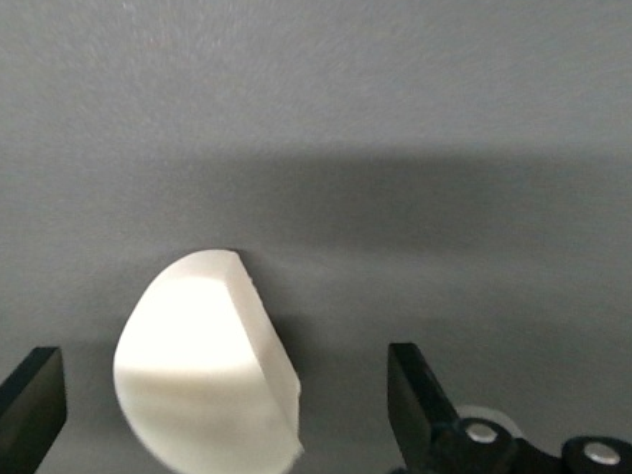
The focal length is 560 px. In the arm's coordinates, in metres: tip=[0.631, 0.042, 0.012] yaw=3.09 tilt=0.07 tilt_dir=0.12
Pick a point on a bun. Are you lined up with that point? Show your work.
Bun: at (206, 388)
Going straight down, the gripper lands at: (228, 381)
Error right in the image ≈ -0.002 m
Error up in the image ≈ 0.008 m
Image right, in the arm's axes = (cos(yaw), sin(yaw)) = (cos(3.09), sin(3.09)) = (-0.999, 0.052)
Image up, in the arm's axes = (-sin(yaw), cos(yaw)) = (-0.052, -0.999)
Move = error right × image right + error up × image up = -0.002 × (-0.999, 0.052) + 0.008 × (-0.052, -0.999) = (0.002, -0.008) m
New position = tip + move = (0.631, 0.042) + (0.002, -0.008) = (0.633, 0.034) m
Distance to move = √(0.002² + (-0.008)²) = 0.008 m
Lined up (within 0.02 m)? 0.008 < 0.02, so yes
